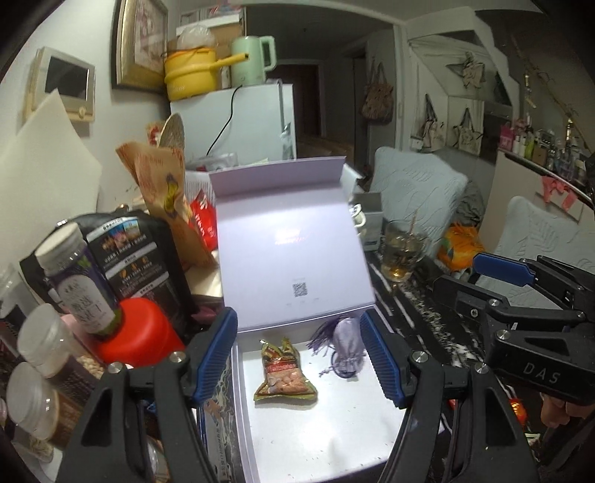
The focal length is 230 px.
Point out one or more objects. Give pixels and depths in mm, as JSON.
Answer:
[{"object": "box", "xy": [297, 438], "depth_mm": 214}, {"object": "snack packet", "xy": [284, 373], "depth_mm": 260}]

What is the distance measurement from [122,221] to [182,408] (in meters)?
0.278

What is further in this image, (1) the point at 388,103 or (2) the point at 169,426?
(1) the point at 388,103

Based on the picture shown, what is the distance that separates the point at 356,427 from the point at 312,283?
21.7 cm

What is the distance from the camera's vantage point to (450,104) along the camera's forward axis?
1.495m

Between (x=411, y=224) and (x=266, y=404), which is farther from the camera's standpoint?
(x=411, y=224)

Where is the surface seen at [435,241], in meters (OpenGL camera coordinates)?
(0.425, 0.030, -0.605)

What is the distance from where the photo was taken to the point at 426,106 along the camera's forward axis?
147.4cm

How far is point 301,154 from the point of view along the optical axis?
1.222 metres

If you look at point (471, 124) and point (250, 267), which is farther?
point (471, 124)

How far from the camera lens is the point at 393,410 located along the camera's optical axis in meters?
0.233

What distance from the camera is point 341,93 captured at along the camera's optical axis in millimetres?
2671

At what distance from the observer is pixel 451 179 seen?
1.773ft

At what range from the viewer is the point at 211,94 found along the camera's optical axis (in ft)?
2.280

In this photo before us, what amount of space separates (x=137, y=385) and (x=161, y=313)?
199mm

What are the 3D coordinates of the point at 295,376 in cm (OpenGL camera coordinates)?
(-0.1, -15.9, -26.0)

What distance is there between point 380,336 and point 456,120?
2.568 metres

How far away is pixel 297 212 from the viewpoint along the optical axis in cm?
36.7
